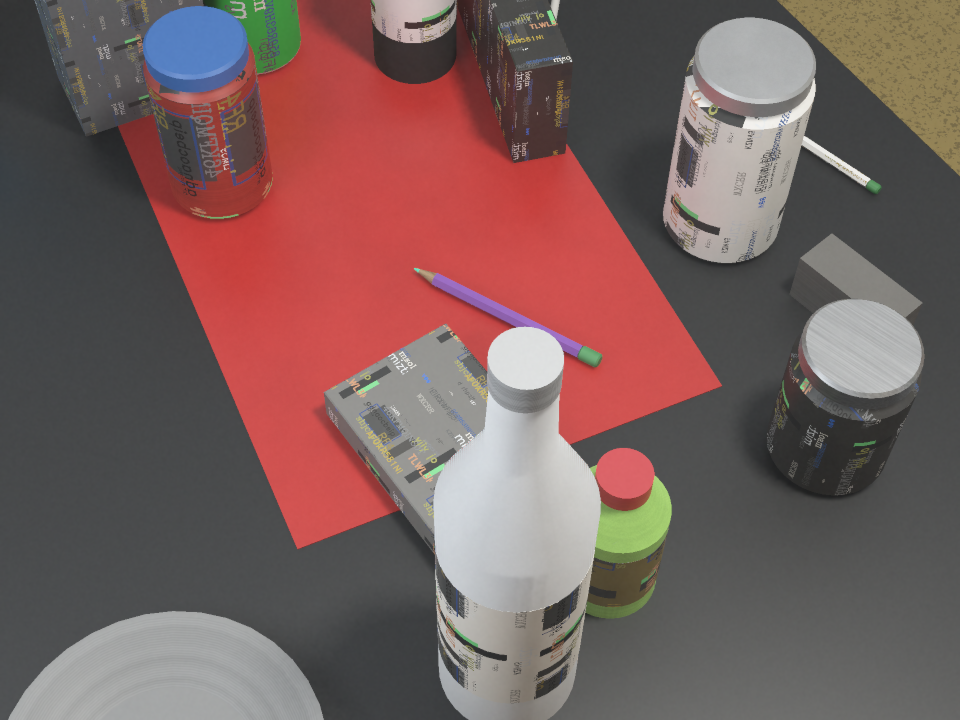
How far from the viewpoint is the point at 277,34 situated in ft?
3.521

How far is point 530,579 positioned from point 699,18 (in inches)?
23.61

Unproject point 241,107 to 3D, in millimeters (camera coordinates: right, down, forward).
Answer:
(-148, -157, 947)

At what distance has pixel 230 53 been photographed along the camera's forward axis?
3.031 ft

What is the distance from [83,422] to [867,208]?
535mm

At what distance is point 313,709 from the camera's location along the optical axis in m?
0.810

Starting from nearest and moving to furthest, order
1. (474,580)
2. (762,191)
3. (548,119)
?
(474,580) → (762,191) → (548,119)

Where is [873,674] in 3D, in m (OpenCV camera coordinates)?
(0.218, 0.174, 0.846)

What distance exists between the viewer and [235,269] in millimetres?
1000

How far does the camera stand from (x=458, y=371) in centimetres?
92.5

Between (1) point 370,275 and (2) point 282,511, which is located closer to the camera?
(2) point 282,511

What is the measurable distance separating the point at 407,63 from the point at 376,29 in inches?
1.26

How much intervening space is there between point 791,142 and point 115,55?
44.9 centimetres

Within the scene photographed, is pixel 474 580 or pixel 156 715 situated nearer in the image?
pixel 474 580

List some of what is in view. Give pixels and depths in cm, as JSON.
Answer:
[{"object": "pencil", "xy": [509, 315], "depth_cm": 97.0}]

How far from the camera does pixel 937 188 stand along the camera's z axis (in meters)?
1.047

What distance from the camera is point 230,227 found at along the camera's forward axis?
102.0 centimetres

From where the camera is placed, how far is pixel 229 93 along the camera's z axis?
3.057 feet
